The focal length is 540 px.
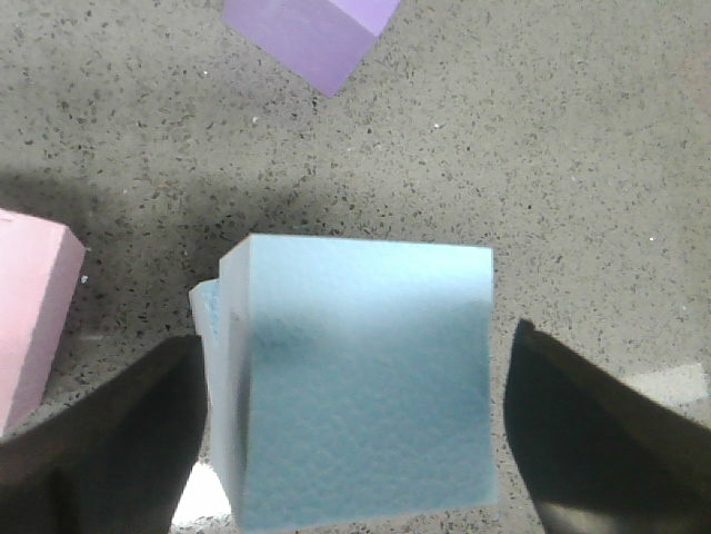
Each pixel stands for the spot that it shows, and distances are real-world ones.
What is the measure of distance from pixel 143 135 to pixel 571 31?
0.244 meters

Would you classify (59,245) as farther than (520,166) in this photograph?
No

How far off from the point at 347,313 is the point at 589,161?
242 millimetres

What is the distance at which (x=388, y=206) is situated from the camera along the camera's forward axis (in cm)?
26.2

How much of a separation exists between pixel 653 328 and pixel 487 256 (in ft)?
0.743

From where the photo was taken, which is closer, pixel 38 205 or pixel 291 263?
pixel 291 263

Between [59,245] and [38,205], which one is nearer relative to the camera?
[59,245]

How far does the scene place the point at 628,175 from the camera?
319 mm

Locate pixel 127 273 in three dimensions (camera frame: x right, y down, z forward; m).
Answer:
(-0.091, 0.012, 0.217)

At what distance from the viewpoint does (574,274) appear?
0.295 metres

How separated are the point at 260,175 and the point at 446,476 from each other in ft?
0.518

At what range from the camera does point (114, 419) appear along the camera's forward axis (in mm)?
77

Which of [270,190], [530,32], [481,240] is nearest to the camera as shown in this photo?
[270,190]

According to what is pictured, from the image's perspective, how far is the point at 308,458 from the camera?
0.111 m

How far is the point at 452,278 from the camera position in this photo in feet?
0.421

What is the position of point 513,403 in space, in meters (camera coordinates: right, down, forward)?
(0.031, 0.032, 0.107)

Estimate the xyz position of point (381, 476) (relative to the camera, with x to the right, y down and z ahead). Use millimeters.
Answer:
(5, 50, 116)

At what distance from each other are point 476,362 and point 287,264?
50 mm

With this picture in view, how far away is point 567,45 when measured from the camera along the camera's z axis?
31.6 cm

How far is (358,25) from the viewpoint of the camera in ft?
0.662

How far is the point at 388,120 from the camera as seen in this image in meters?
0.268

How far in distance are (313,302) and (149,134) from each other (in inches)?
5.79

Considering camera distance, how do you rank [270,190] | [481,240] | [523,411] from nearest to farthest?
[523,411]
[270,190]
[481,240]
